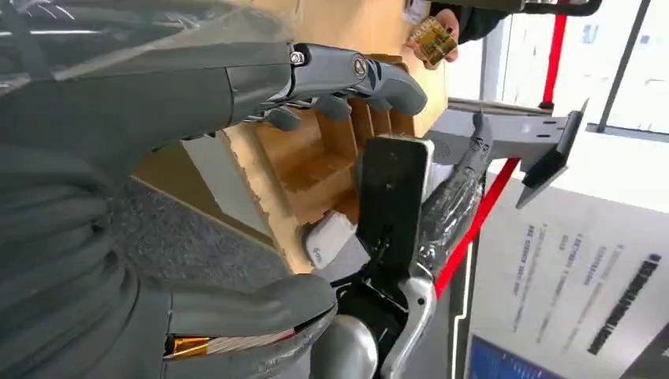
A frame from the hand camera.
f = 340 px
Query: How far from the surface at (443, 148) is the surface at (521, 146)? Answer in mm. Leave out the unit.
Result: 304
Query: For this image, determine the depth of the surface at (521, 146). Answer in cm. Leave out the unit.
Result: 121.6
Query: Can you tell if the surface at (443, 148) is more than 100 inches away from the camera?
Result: No.
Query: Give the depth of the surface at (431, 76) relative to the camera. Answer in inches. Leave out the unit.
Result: 28.2
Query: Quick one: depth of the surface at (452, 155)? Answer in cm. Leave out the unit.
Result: 142.8
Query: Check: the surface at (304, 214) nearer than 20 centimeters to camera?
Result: No.
